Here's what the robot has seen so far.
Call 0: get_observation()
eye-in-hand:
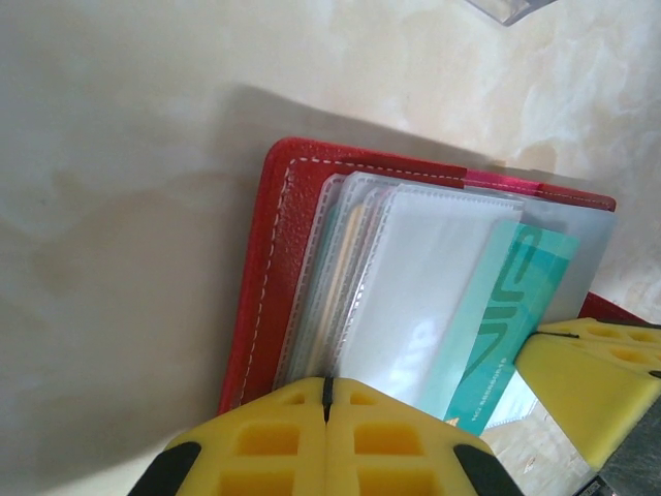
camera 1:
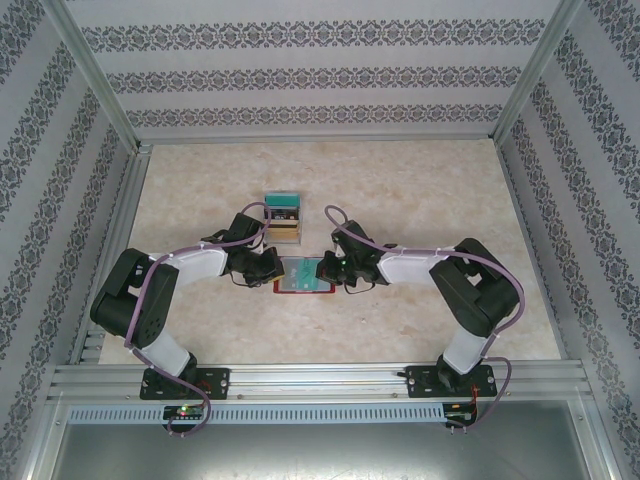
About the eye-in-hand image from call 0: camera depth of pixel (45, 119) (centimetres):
5.6
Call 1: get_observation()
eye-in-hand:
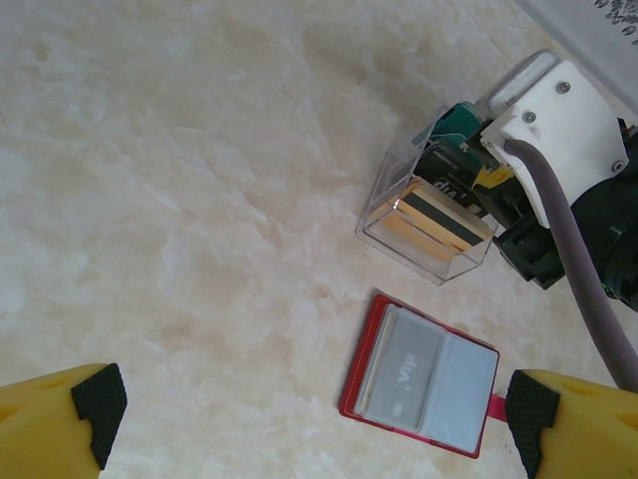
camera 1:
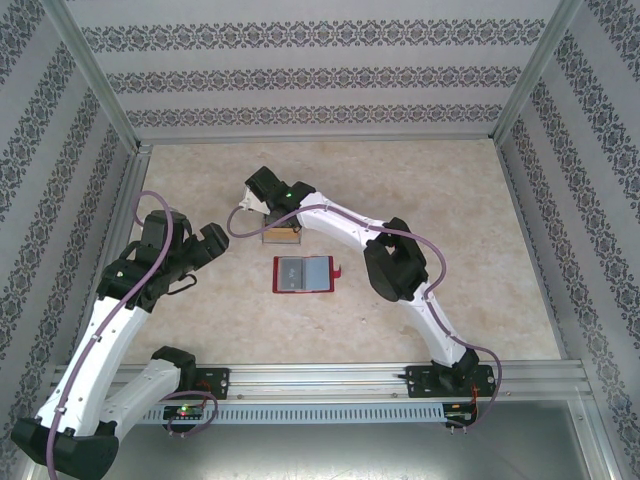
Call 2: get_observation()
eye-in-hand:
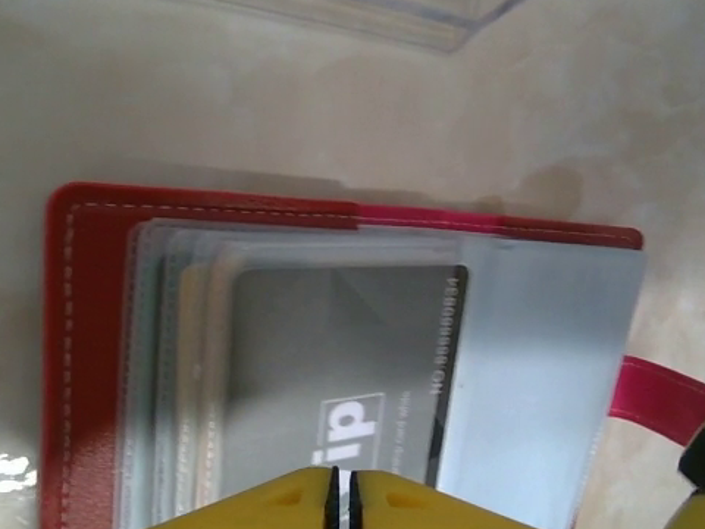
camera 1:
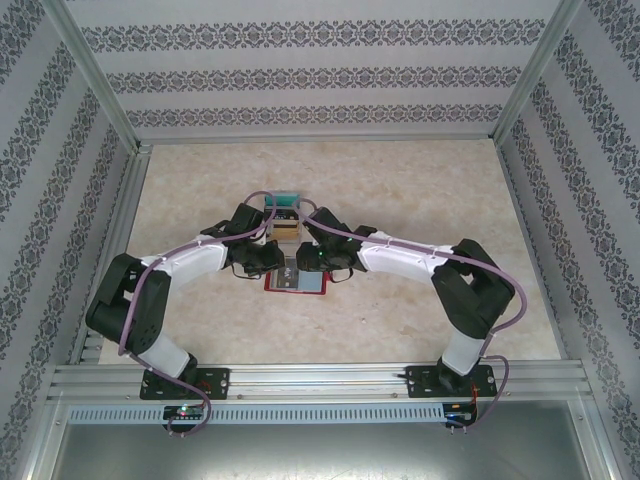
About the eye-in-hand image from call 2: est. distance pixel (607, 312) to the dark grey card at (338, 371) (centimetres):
8.6
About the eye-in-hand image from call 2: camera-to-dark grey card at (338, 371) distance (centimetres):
11.5
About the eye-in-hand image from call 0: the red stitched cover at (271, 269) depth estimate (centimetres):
7.6
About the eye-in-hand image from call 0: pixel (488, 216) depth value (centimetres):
10.0
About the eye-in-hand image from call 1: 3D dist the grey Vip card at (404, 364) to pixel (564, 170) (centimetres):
20.5
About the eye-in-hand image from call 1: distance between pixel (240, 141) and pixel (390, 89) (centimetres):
16.8
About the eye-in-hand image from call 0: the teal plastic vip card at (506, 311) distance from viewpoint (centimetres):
12.6
